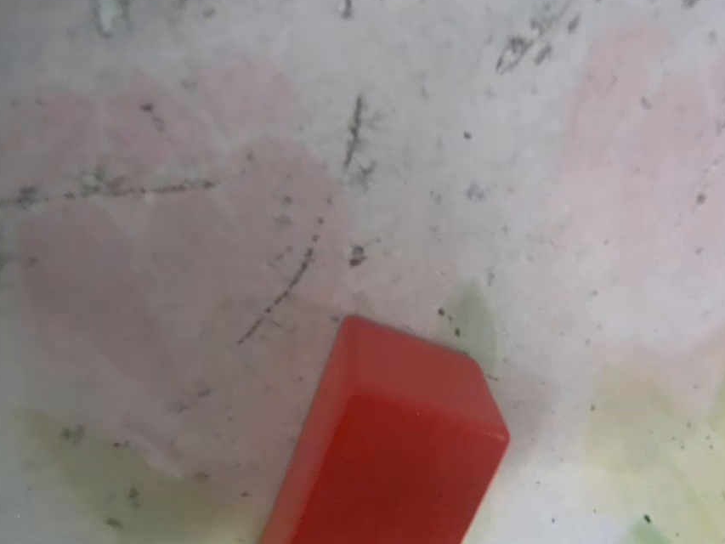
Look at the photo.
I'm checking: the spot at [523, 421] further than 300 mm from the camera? No
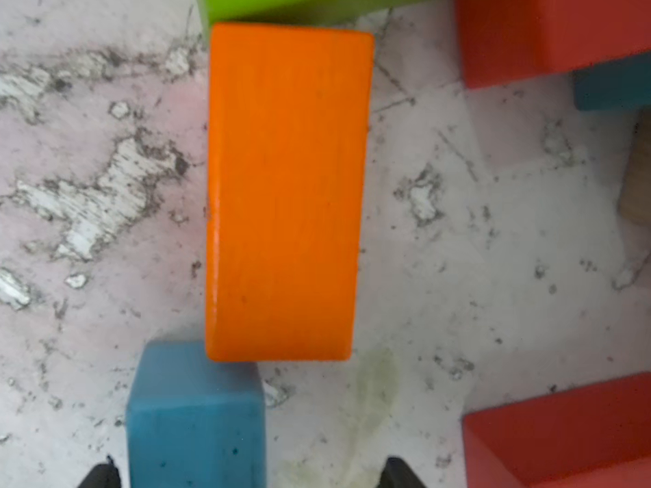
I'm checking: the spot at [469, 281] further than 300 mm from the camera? No
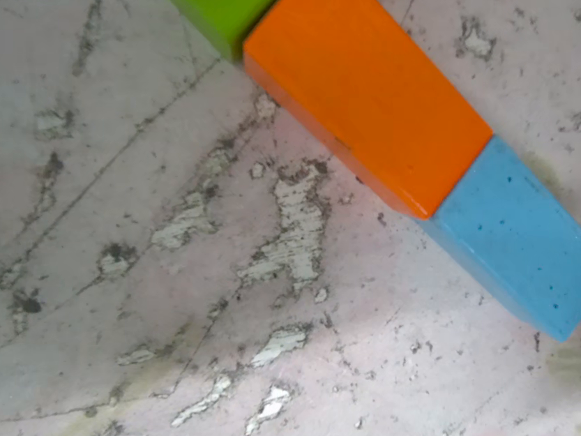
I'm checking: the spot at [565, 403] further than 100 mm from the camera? Yes
